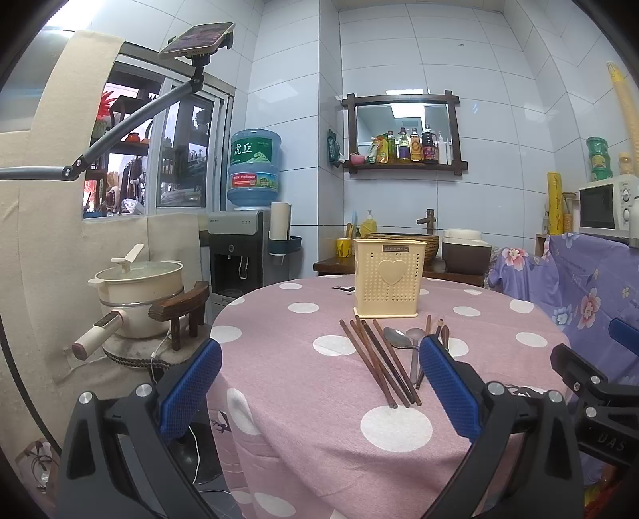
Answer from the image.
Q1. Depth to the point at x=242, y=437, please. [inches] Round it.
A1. 9 inches

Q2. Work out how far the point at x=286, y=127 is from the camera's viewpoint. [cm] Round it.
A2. 120 centimeters

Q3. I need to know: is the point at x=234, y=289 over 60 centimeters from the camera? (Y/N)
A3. Y

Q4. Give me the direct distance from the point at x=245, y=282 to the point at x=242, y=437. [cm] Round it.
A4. 93 centimeters

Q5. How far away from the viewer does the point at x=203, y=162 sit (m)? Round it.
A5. 1.15 meters

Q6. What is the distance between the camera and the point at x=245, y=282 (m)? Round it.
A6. 1.12 meters

